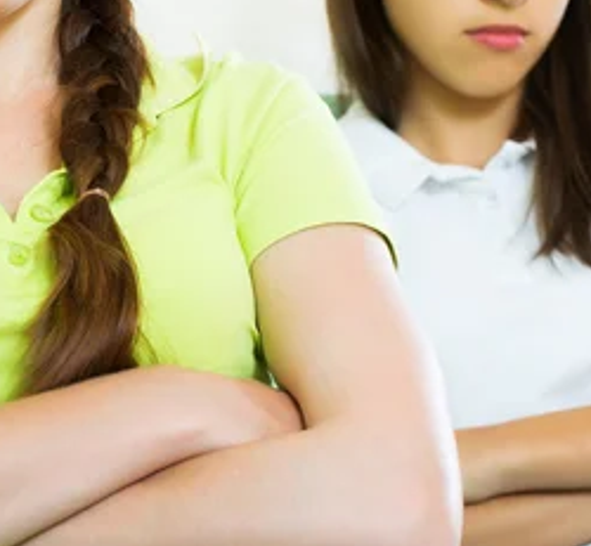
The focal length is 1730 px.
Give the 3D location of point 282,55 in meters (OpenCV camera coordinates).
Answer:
(-0.02, -0.28, 2.23)

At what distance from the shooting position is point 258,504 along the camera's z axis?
0.99 metres

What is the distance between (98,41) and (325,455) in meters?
0.39

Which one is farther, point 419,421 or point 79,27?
point 79,27

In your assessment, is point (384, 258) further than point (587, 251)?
No

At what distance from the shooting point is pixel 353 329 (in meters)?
1.08

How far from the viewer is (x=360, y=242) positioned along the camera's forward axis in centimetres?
112

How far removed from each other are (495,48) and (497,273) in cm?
22

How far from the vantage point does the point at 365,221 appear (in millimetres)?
1132

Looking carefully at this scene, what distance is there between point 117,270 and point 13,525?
18 cm

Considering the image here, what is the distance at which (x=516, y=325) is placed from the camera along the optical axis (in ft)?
4.91

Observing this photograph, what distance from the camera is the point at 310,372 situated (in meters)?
1.07

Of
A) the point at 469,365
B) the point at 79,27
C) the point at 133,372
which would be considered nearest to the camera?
the point at 133,372

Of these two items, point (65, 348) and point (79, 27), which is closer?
point (65, 348)

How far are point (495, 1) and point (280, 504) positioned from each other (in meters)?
0.74

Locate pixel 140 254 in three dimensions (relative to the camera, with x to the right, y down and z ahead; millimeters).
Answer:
(-98, -12, 1097)

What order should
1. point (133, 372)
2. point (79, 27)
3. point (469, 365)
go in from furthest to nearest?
1. point (469, 365)
2. point (79, 27)
3. point (133, 372)

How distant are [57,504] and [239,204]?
10.6 inches

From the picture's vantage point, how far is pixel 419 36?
164 cm

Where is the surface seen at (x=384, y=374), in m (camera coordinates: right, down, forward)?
(0.05, 0.06, 1.06)

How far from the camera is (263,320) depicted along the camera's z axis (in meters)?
1.12

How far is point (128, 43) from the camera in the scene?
1226 mm

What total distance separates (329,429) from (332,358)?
0.05m
